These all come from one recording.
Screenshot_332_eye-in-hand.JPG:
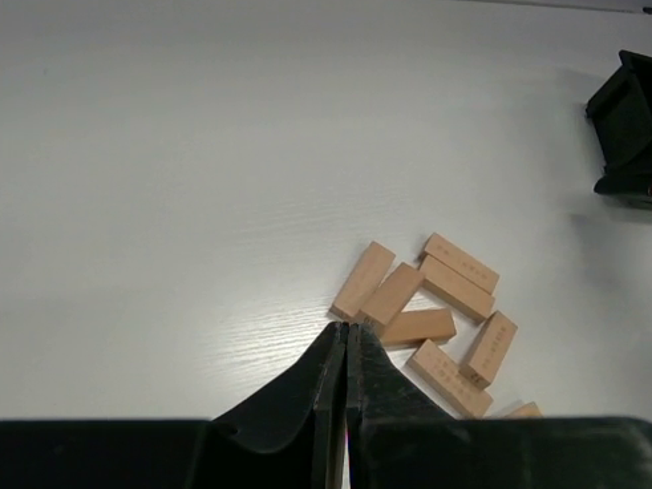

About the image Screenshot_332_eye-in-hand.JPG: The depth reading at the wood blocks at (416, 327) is 43 cm.
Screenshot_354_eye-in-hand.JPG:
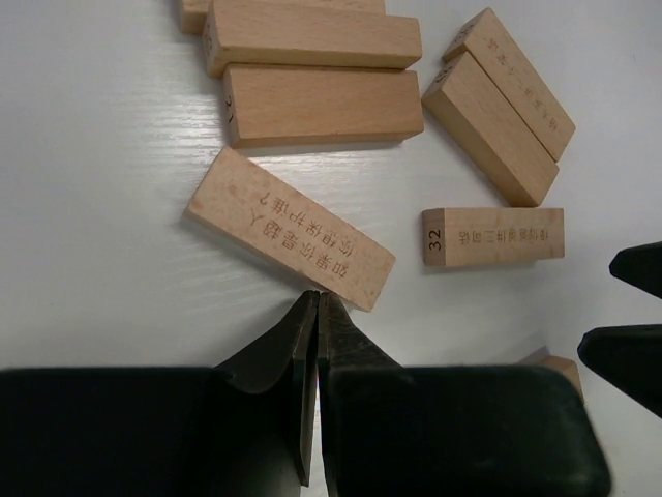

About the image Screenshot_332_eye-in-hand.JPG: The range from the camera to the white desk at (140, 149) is 46 cm.
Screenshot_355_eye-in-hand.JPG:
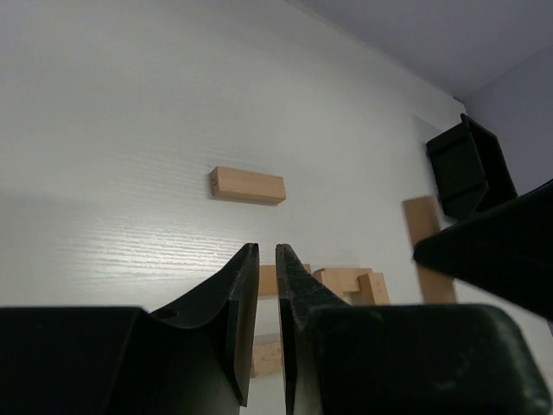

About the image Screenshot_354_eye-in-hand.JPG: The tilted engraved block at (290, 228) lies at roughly 14 cm from the camera.
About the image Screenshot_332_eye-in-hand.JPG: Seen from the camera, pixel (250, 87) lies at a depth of 52 cm.
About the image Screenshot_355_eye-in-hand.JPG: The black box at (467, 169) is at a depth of 53 cm.
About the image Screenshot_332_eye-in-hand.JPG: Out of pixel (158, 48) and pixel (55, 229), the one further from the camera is pixel (158, 48).
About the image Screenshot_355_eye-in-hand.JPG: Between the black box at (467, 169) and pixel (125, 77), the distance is 50 cm.
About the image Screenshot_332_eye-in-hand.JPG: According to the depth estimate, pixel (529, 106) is 62 cm from the camera.
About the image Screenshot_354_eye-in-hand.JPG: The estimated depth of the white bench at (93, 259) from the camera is 12 cm.
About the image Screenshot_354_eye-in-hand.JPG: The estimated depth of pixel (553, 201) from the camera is 21 cm.
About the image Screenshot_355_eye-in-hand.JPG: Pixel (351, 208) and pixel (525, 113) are 58 cm apart.
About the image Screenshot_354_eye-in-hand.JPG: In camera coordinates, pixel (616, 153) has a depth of 24 cm.
